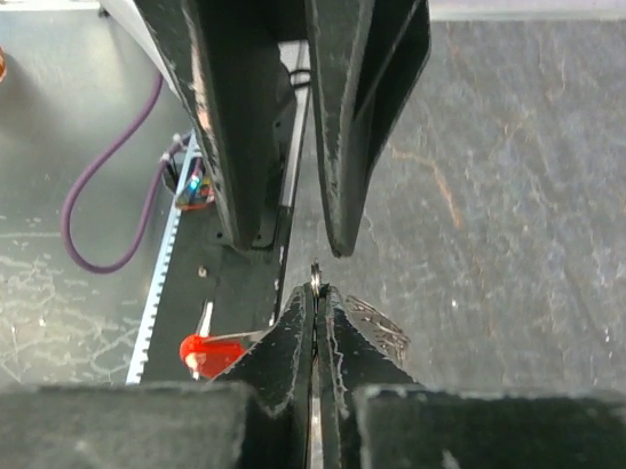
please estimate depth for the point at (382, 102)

Approx. 6.2 inches.

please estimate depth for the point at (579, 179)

Approx. 19.3 inches.

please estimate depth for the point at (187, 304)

Approx. 18.6 inches.

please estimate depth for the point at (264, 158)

Approx. 6.5 inches.

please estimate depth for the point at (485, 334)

Approx. 17.0 inches.

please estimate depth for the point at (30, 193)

Approx. 21.9 inches.

